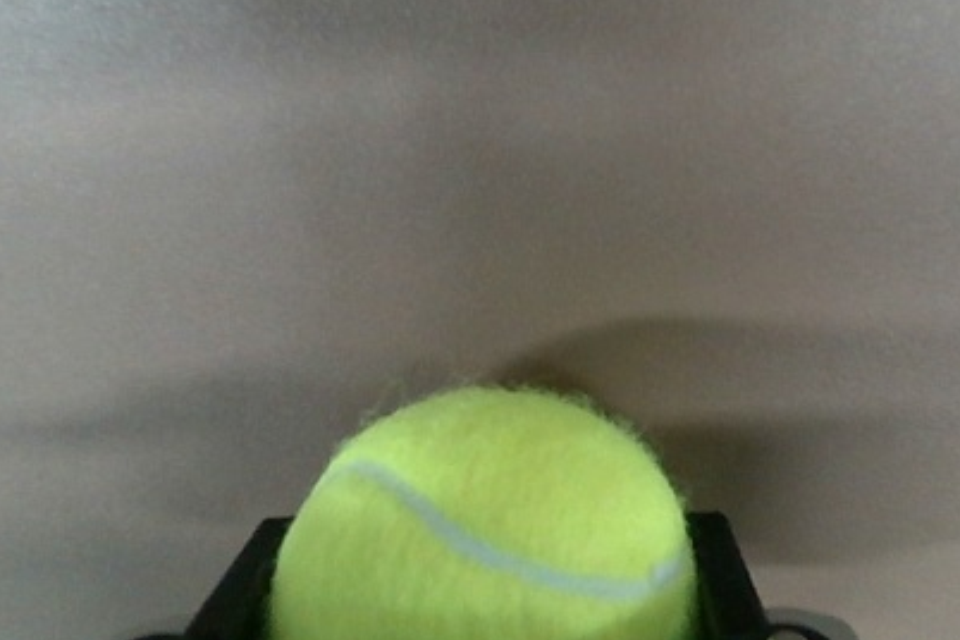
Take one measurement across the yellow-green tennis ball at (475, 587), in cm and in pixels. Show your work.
True size ≈ 5.7 cm
Opposite edges: (273, 587), (693, 587)
Apparent size = 693 − 273 = 420 px
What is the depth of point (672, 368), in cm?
15.7
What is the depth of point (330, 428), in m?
0.17
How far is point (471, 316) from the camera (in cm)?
15.9
